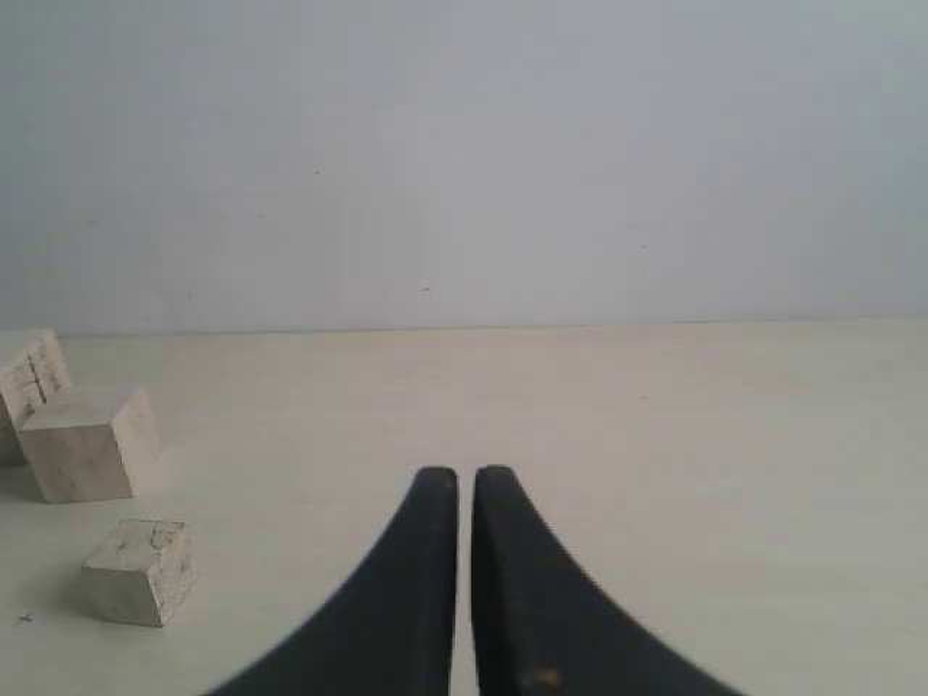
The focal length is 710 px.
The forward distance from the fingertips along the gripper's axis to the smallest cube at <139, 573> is 20.1 centimeters.
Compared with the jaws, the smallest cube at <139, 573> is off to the left.
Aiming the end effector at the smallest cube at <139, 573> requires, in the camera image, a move down.
